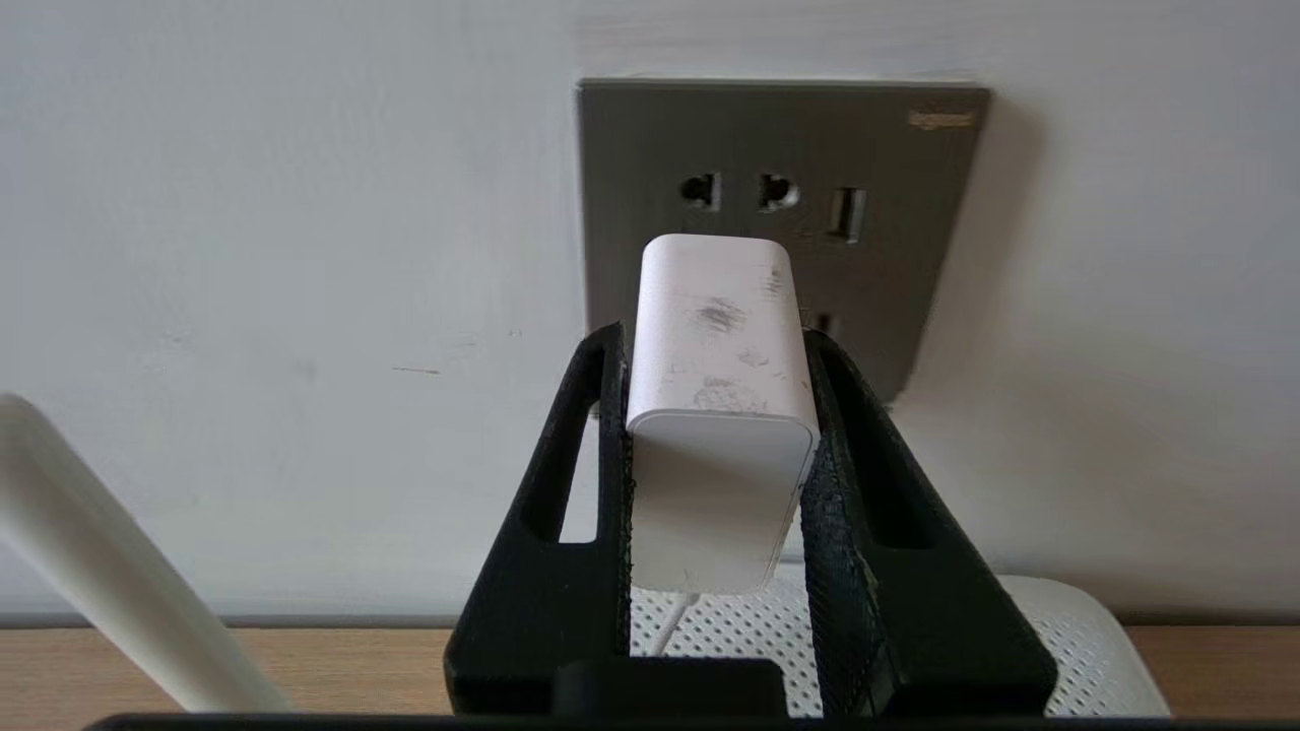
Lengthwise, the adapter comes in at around 2.7 inches.
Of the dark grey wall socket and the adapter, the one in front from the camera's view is the adapter.
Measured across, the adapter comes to 1.0 inches.
